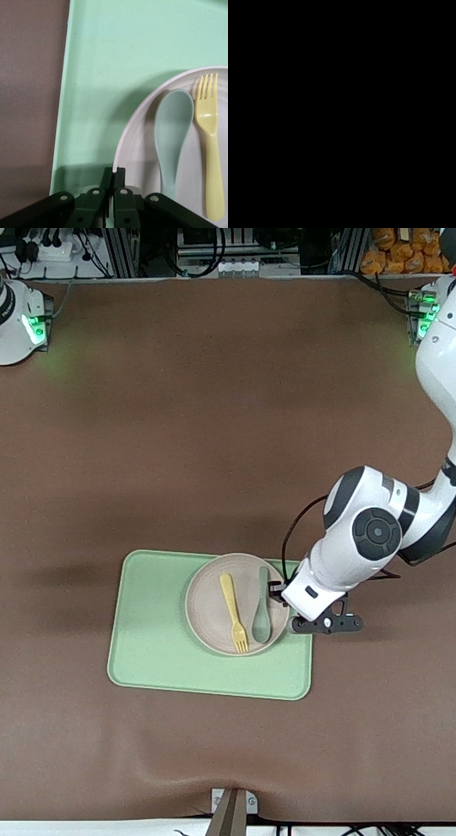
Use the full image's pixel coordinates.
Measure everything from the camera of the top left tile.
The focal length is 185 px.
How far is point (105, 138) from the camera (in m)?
0.17
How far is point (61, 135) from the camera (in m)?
0.15
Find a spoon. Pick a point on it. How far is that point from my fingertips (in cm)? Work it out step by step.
Where the fingertips would meet: at (114, 185), depth ~ 16.4 cm
Spoon: at (171, 128), depth ~ 16.6 cm
Forward = object depth - fingertip depth = 16.6 - 16.4 = 0.2 cm
Right of the fingertips ~ 5.2 cm
Down from the fingertips ~ -5.1 cm
Distance = sqrt(forward**2 + right**2 + down**2) = sqrt(0.2**2 + 5.2**2 + (-5.1)**2) = 7.3 cm
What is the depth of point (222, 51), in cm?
18.9
